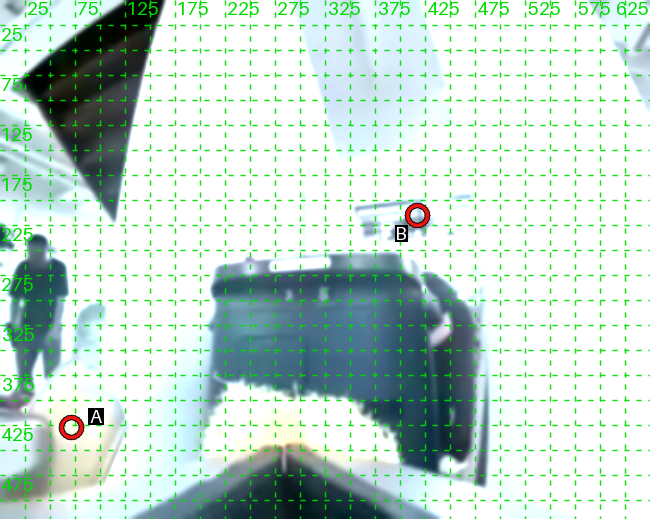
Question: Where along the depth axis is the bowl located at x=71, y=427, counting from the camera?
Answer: 0.13 metres

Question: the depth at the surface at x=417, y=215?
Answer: 5.78 metres

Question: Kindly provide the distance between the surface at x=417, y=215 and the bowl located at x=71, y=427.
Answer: 5.97 metres

